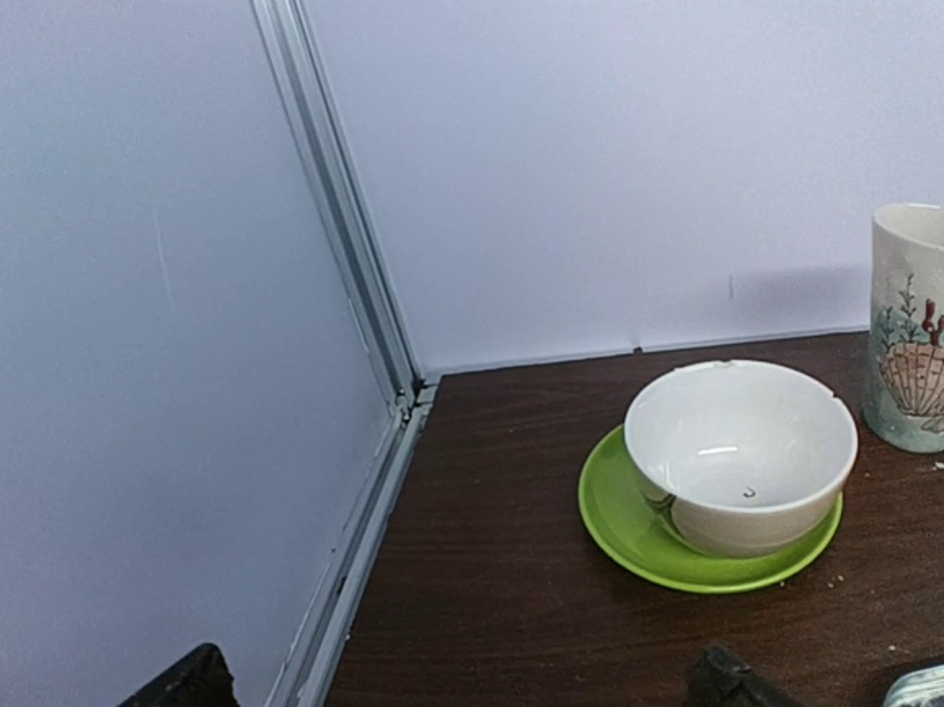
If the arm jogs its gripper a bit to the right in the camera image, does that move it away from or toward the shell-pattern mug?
toward
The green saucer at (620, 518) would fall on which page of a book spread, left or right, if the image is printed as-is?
right
